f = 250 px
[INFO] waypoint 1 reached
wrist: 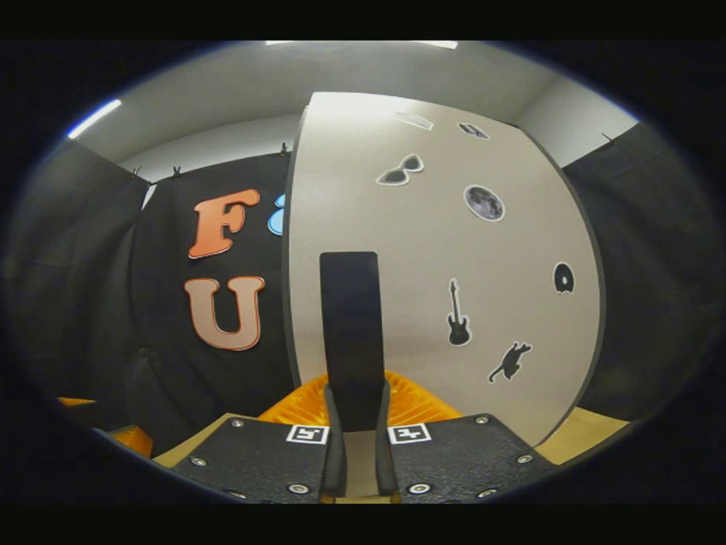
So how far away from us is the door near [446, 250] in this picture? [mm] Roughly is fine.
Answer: 178
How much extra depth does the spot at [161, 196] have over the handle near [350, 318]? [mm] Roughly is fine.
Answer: 513
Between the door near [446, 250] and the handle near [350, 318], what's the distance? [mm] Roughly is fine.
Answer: 101
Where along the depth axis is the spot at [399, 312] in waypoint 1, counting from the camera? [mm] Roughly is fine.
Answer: 162
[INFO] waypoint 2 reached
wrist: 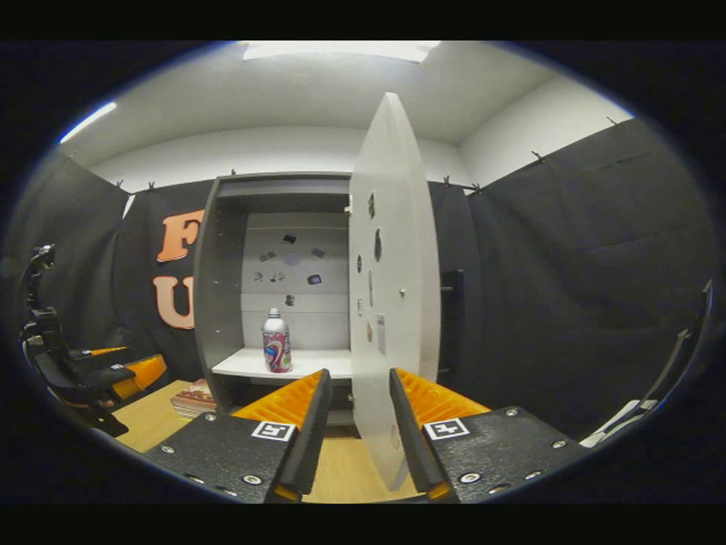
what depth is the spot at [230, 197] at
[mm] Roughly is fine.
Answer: 470
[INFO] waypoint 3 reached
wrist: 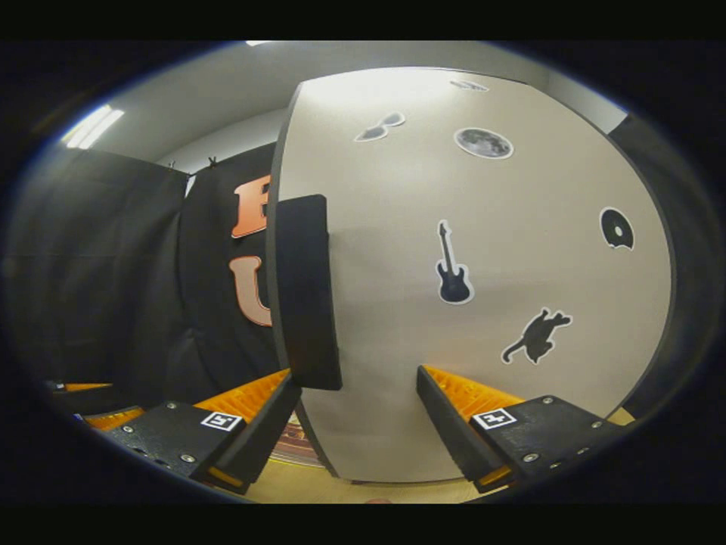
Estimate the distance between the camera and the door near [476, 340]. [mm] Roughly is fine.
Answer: 135
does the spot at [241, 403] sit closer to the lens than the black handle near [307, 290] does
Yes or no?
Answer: yes
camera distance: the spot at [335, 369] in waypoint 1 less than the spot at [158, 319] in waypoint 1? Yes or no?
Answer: yes
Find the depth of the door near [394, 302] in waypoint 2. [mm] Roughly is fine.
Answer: 168
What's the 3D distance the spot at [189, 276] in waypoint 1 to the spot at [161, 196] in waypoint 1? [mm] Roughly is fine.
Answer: 422
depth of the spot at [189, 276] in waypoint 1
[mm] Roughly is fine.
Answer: 620
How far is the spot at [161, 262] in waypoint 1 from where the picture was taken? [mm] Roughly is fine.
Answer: 601
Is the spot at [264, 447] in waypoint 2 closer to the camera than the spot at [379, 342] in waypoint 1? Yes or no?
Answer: yes
